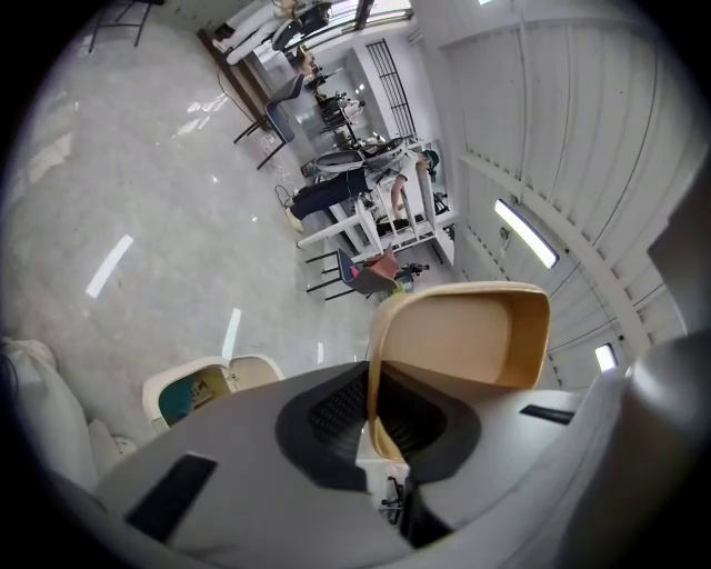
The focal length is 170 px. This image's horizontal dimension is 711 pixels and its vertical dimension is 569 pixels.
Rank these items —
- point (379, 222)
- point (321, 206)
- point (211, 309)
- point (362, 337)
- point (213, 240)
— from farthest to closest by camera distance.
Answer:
1. point (379, 222)
2. point (362, 337)
3. point (321, 206)
4. point (213, 240)
5. point (211, 309)

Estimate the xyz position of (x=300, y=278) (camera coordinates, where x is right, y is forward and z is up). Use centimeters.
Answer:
(-58.7, 147.6, 3.5)

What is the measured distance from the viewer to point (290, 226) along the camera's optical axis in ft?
5.197

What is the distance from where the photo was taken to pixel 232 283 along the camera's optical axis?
2.661 feet

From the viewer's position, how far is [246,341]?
0.770 m

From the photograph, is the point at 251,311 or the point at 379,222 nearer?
the point at 251,311

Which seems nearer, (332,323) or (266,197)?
(266,197)

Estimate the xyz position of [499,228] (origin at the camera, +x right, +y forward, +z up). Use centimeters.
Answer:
(231.6, 236.2, 92.8)

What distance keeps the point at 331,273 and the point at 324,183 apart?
1.084m

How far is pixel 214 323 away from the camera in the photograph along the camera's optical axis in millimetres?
641

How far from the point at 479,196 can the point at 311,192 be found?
2.865 meters

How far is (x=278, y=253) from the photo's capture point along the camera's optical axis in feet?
4.209

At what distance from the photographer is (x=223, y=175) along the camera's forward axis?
0.881 meters

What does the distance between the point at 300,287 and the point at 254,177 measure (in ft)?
3.639

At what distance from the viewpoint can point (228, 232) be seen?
862 millimetres

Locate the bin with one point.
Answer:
(190,389)

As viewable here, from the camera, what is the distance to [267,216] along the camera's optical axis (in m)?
1.271

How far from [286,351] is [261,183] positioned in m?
1.480

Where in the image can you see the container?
[467, 335]
